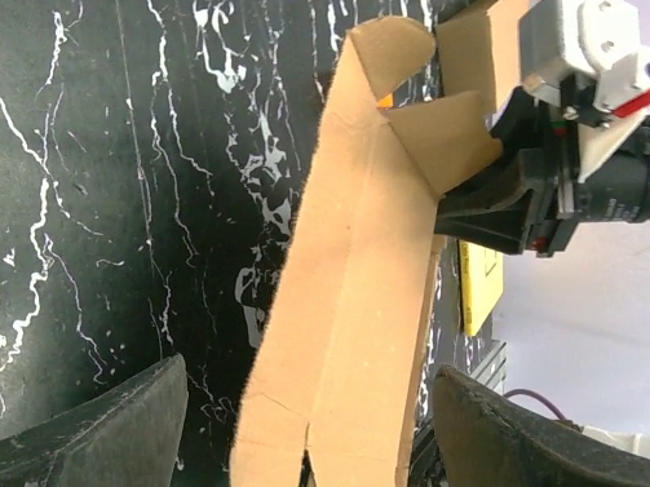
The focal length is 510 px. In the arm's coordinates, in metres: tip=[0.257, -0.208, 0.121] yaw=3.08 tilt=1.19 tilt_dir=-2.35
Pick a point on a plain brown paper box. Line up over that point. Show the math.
Plain brown paper box: pixel (335, 377)
Going straight down, the gripper lands at: (86, 342)
Gap right in the picture ~ 0.072 m
Gap up in the picture ~ -0.020 m
Picture right, in the arm's axes = (cos(yaw), sin(yaw)) = (cos(3.08), sin(3.08)) = (-0.998, 0.062)
Picture up, in the arm's axes = (-sin(yaw), cos(yaw)) = (-0.062, -0.998)
Move = gap right * picture right + gap up * picture up = 0.072 * (-0.998, 0.062) + (-0.020) * (-0.062, -0.998) = (-0.071, 0.024) m
New position = tip + move = (0.257, -0.208) + (-0.071, 0.024) = (0.186, -0.184) m
Distance to move = sqrt((-0.071)**2 + 0.024**2) = 0.075 m
Lined up before moving (within 0.02 m)? 0.075 >= 0.02, so no
